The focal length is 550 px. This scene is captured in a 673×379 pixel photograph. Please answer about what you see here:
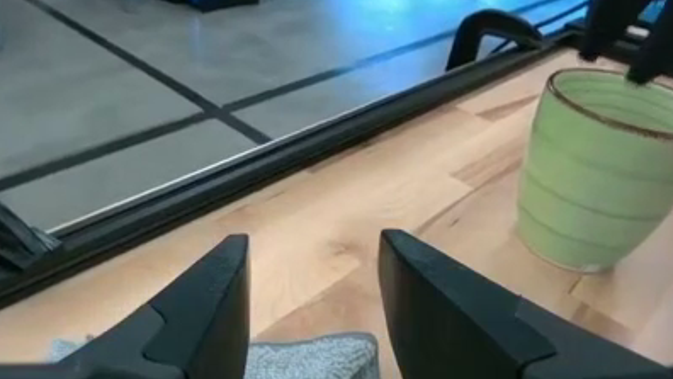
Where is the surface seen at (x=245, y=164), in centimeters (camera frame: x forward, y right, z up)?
(39.4, -6.7, 1.8)

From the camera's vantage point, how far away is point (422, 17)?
3.850 m

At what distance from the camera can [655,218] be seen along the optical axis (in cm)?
32.9

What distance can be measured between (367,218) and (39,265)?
0.206m

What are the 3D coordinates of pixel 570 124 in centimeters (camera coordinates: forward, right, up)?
(31.5, 12.5, 3.5)

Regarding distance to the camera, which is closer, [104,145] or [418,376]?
[418,376]

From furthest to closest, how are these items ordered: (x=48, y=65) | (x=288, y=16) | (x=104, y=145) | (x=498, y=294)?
(x=288, y=16) → (x=48, y=65) → (x=104, y=145) → (x=498, y=294)

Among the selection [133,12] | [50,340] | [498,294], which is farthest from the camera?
[133,12]

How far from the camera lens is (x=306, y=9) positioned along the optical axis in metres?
3.709

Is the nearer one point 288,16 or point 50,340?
point 50,340

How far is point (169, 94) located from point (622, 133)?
231.8cm

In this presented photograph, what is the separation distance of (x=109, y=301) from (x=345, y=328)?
126mm

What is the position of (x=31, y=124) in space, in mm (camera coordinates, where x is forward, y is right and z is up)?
(2016, -1202, 252)

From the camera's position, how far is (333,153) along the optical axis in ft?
1.459

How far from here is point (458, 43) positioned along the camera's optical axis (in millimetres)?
722

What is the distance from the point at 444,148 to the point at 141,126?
1.884m

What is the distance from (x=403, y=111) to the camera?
0.510 meters

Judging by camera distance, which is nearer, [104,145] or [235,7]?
[104,145]

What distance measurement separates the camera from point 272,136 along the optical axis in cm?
219.9

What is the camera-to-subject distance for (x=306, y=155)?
42.6 centimetres

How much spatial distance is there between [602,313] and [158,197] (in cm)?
27.1

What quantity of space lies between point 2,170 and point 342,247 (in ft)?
5.952

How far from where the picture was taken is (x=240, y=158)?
0.395m
